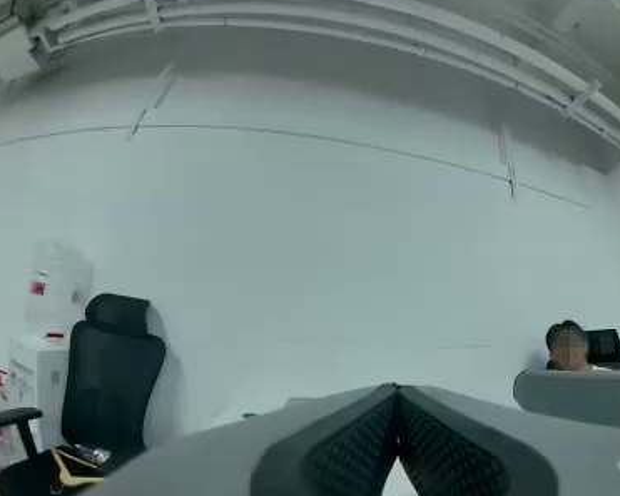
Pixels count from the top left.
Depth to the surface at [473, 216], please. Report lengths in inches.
That's 50.4 in.
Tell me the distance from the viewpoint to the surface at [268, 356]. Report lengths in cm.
Estimated at 111.3 cm.
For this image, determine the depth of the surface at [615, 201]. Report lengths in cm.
It's 130.1 cm away.
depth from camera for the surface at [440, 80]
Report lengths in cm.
169.9 cm from the camera.
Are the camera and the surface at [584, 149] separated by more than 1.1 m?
yes
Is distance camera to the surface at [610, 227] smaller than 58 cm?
no
